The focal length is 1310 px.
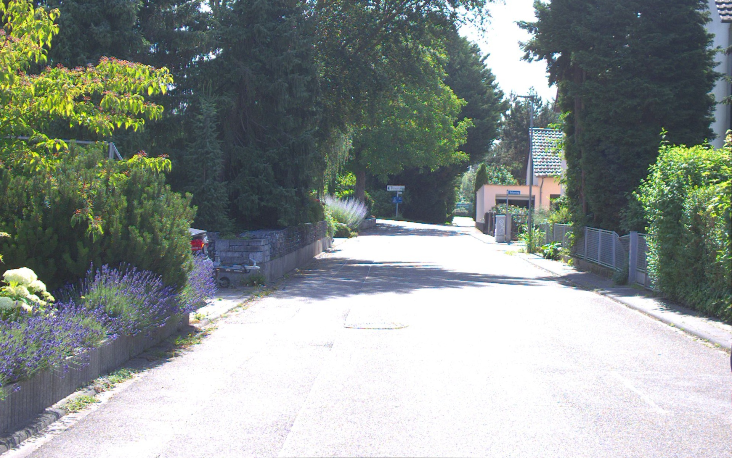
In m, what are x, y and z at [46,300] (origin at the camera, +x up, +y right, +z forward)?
(-0.60, -2.50, 10.31)

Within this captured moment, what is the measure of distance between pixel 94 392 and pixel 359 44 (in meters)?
24.6

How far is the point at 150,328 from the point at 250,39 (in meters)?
17.0

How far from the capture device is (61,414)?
8925 mm

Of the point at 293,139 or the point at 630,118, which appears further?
the point at 630,118

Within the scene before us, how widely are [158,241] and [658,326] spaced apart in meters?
7.33

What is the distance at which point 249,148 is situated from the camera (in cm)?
2766

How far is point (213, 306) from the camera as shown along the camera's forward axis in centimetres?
1520

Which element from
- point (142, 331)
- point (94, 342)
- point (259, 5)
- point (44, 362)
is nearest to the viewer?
point (44, 362)

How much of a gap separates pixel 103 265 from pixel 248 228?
51.1 ft

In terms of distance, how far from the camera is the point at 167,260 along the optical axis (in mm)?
12745

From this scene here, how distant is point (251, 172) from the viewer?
1083 inches

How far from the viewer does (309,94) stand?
2781 centimetres

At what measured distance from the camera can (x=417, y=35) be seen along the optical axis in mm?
33329

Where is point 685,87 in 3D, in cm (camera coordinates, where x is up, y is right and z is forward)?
(320, 759, 3080)

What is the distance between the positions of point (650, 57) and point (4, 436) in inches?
995

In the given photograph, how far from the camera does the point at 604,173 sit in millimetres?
32267

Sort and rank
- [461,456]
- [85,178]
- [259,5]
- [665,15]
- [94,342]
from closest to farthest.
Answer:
[461,456], [94,342], [85,178], [259,5], [665,15]

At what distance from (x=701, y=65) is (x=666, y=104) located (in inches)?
58.3

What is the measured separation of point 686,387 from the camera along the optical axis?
11.1 meters

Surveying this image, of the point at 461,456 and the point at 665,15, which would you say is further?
the point at 665,15

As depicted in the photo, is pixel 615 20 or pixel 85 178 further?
pixel 615 20

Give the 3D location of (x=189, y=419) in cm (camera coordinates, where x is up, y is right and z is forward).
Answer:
(-130, -117, 879)
